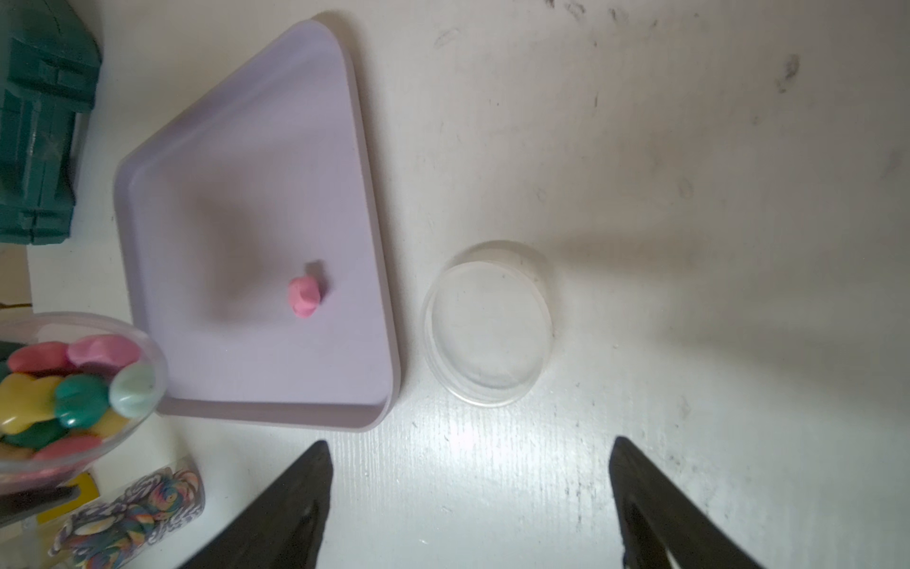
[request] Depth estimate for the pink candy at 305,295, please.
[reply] Approx. 194 mm
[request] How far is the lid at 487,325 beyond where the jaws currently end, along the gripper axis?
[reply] Approx. 71 mm
